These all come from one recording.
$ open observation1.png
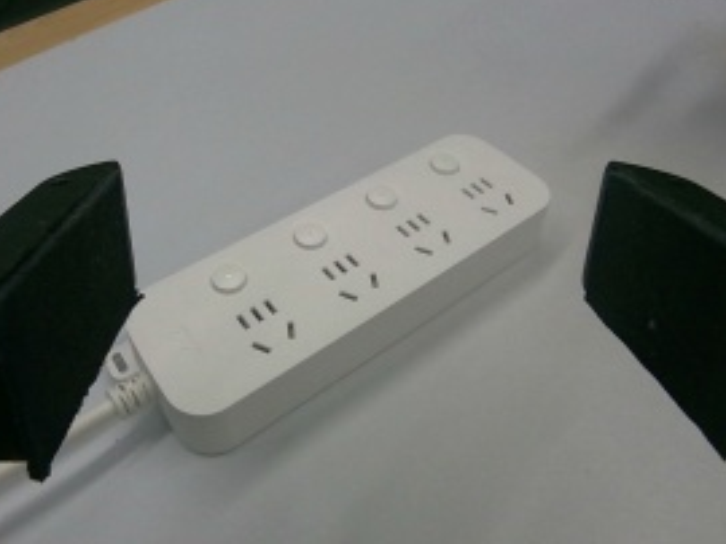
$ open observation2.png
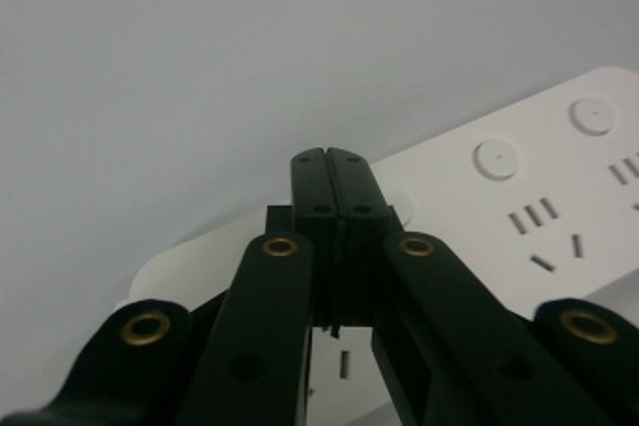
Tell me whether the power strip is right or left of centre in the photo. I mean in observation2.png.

Right

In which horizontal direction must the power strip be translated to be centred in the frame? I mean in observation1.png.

Right

